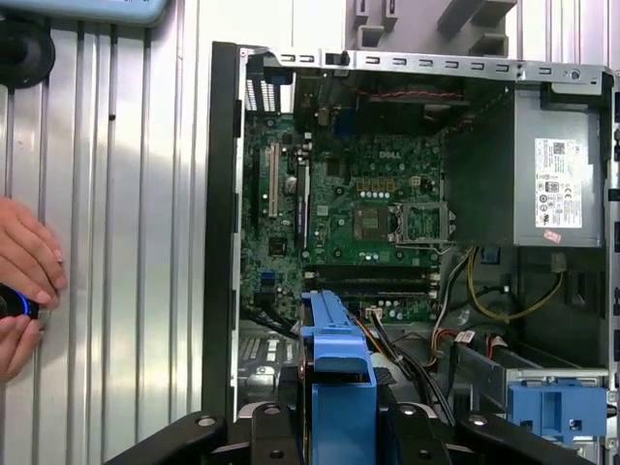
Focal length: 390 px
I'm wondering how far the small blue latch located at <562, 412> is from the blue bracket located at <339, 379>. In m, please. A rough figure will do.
0.29
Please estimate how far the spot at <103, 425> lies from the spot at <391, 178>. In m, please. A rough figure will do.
0.46
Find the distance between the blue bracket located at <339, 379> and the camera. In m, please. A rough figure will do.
0.13
